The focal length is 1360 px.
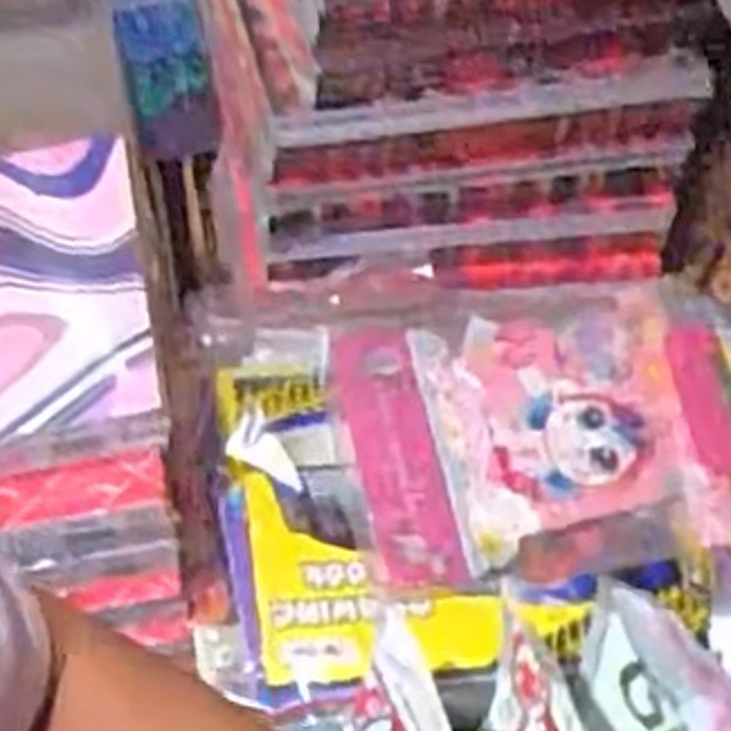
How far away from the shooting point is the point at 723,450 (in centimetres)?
75.9

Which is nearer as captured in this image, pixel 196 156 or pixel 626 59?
pixel 626 59

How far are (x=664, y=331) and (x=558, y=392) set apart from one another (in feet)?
0.244

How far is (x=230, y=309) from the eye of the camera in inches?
31.08

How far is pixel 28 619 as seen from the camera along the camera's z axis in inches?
17.96

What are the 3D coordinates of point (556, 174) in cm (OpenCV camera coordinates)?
(10.7, -10.7, 77.7)

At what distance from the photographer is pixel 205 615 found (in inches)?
27.80

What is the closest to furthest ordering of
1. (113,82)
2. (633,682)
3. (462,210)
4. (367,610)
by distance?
(633,682) → (367,610) → (462,210) → (113,82)

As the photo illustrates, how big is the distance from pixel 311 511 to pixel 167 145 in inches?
13.75

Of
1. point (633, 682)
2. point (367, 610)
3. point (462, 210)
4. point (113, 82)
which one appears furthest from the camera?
point (113, 82)

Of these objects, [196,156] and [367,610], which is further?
[196,156]

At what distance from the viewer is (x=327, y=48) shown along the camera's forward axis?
70.9 cm

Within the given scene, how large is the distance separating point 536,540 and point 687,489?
0.092m

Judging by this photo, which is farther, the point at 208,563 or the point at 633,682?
the point at 208,563

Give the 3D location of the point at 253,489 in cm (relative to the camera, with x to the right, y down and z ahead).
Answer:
(-6.2, 6.8, 74.3)

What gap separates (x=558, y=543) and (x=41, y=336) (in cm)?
29.3

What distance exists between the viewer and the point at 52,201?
0.748 m

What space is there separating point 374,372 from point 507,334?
8.2 cm

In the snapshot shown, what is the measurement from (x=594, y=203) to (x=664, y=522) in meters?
0.191

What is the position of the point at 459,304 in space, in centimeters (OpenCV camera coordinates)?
(5.5, -3.5, 79.8)

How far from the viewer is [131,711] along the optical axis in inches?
18.17

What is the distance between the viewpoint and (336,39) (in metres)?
0.704

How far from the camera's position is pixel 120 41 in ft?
3.155
